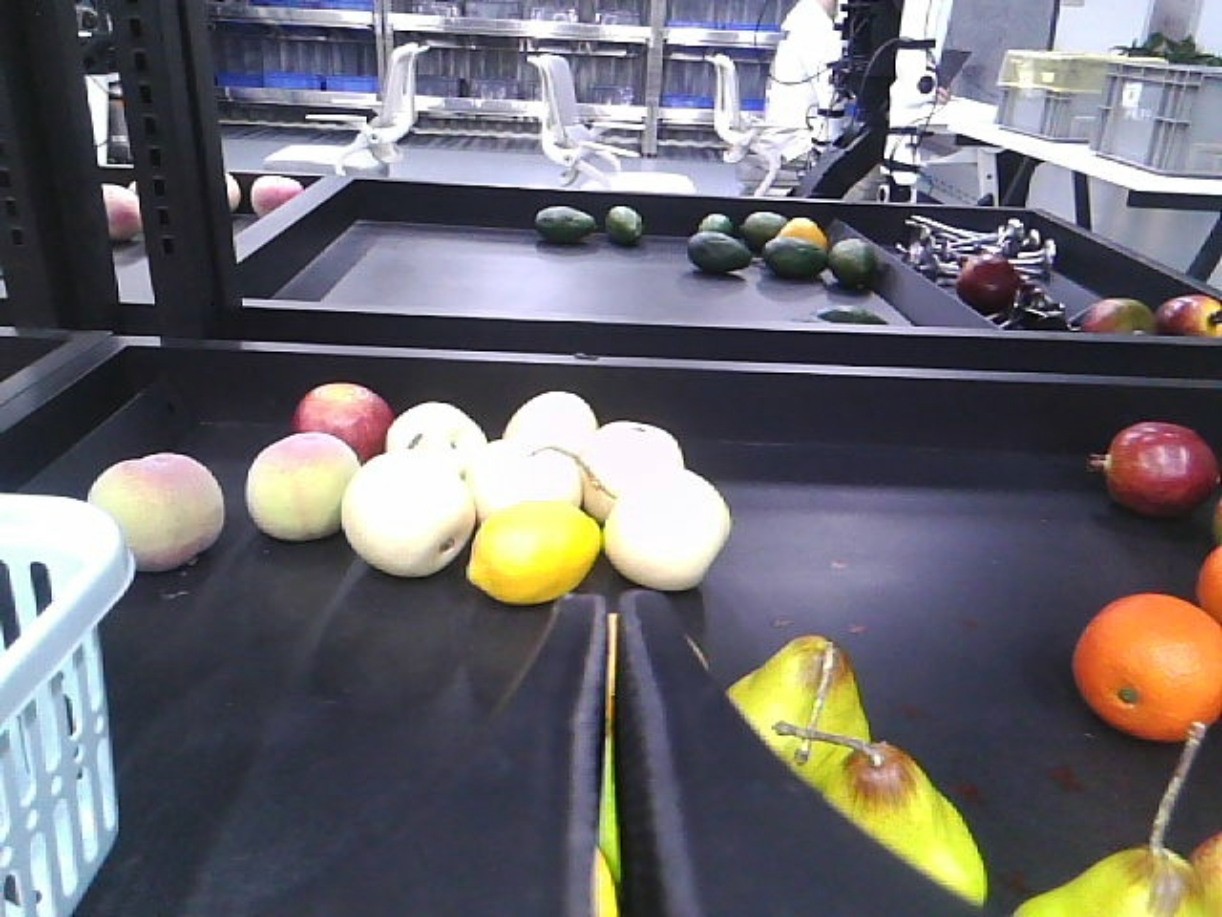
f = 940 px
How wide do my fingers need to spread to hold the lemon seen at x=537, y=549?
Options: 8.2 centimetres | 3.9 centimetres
8.2 centimetres
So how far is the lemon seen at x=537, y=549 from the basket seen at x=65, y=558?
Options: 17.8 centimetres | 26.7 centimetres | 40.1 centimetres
26.7 centimetres
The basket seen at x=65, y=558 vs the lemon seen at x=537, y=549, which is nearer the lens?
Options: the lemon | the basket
the basket
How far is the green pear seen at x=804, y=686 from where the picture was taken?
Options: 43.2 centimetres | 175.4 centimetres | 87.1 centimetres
43.2 centimetres
